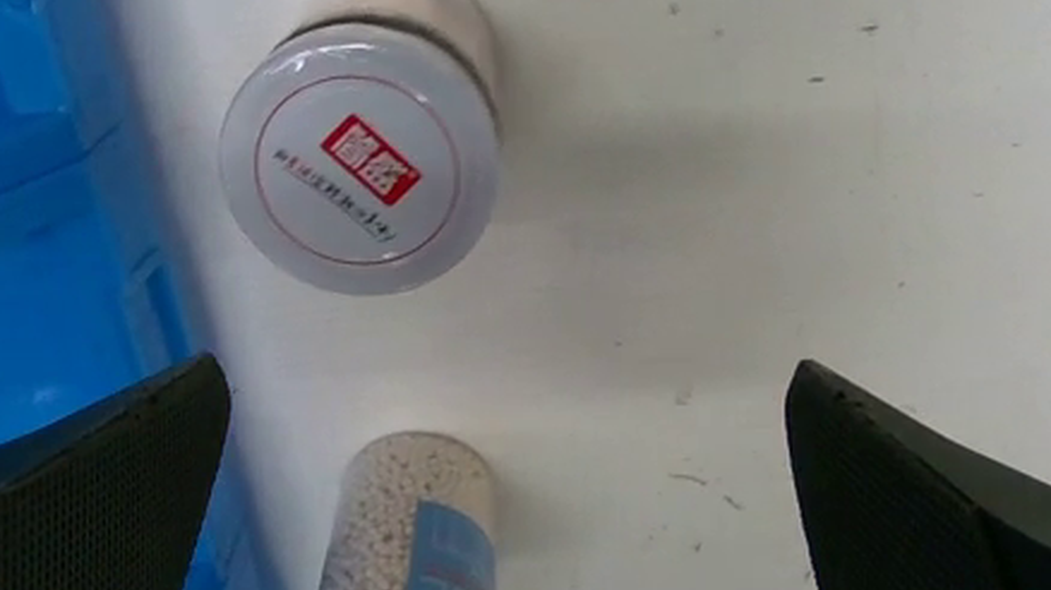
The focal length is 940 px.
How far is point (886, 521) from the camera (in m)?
0.106
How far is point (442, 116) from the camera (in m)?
0.202
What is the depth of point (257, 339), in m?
0.332
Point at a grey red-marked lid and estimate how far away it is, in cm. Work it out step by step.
Pixel: (358, 140)
Opposite edges: (221, 158), (497, 158)
Size in the image = 497 - 221 = 276 px
True size ≈ 6.0 cm
Distance from the camera = focal length · true size / size in the image = 940 · 6.0 / 276 = 20.4 cm
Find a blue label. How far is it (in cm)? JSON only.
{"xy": [449, 586], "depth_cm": 29.0}
